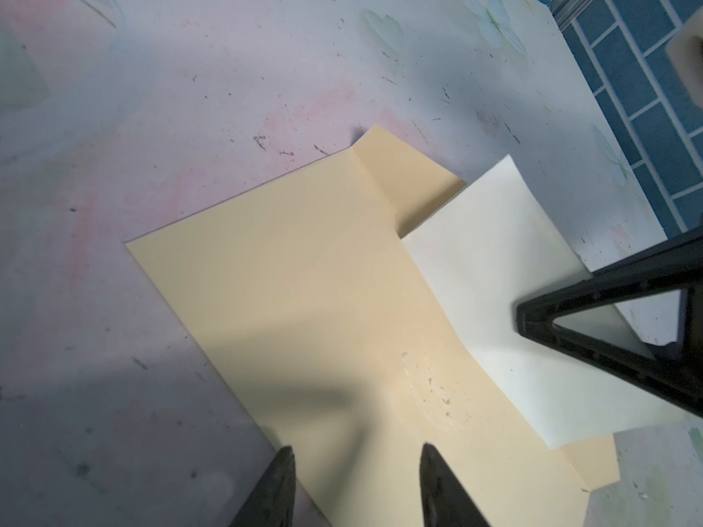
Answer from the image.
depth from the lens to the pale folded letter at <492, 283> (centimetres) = 14.4
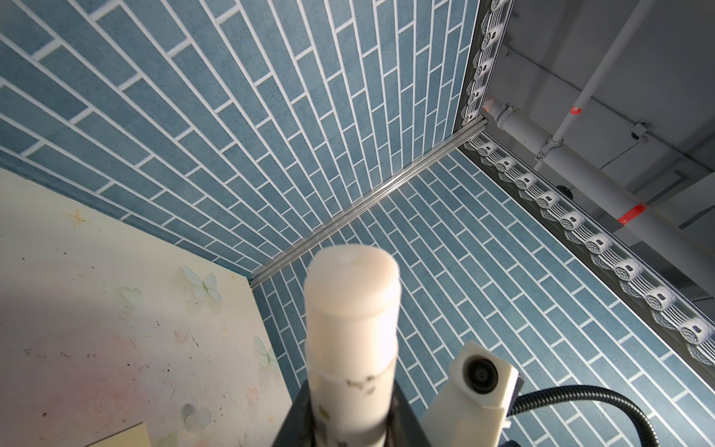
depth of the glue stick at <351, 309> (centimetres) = 5.6
